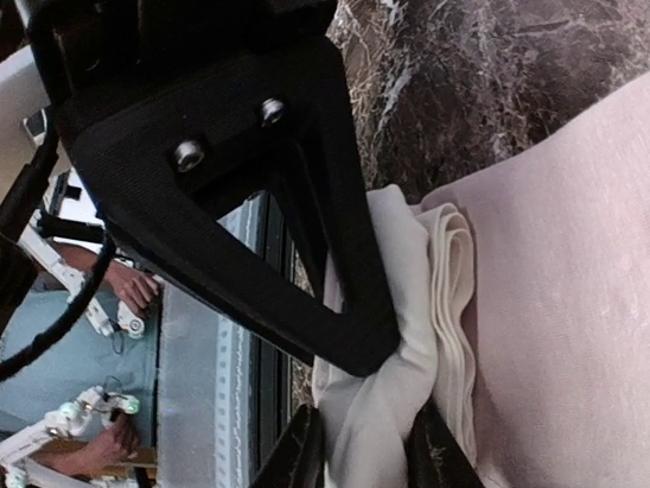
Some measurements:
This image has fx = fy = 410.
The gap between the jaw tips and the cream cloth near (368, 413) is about 2 cm.
